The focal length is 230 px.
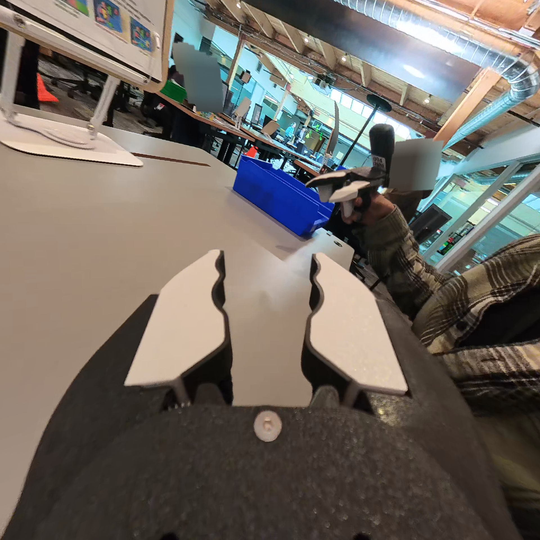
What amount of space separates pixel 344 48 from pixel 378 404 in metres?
5.197

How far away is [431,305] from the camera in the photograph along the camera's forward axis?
1.175 feet

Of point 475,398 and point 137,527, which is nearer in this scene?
point 137,527

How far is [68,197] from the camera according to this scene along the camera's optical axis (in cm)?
31.2

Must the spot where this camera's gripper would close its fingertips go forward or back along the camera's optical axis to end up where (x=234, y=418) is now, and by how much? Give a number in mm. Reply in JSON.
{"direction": "back", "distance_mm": 93}

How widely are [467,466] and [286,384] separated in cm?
21.0

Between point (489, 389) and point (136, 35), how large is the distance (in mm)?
724

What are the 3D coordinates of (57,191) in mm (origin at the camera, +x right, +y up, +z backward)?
(-289, 106, -308)

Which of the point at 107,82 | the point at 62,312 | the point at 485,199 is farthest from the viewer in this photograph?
the point at 485,199

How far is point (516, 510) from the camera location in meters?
0.153

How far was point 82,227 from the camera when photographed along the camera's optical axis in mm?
280

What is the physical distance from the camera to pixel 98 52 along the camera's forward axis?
1.234ft

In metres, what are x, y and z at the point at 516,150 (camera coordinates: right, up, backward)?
(4.002, 1.933, -3.678)

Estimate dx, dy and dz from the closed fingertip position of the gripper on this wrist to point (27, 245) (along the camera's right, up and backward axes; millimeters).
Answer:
(-240, 15, -81)

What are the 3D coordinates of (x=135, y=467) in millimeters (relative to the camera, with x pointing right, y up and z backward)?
(-26, -37, -43)

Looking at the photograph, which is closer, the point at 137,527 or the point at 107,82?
the point at 137,527

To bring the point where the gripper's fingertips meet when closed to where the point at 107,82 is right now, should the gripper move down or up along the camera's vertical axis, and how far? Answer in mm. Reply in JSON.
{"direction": "up", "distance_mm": 357}

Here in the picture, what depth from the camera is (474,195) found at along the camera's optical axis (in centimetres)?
456.0

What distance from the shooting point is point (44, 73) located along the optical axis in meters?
3.283

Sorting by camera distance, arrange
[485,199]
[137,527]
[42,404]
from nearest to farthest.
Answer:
[137,527] < [42,404] < [485,199]

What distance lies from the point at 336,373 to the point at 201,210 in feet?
1.545

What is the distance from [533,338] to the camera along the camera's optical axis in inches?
8.86

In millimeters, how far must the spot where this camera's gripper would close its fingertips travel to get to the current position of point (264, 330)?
169

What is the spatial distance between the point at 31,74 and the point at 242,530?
4.669 ft

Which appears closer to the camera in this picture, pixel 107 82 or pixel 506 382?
pixel 506 382

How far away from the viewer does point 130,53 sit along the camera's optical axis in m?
0.416

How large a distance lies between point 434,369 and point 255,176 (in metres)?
0.665
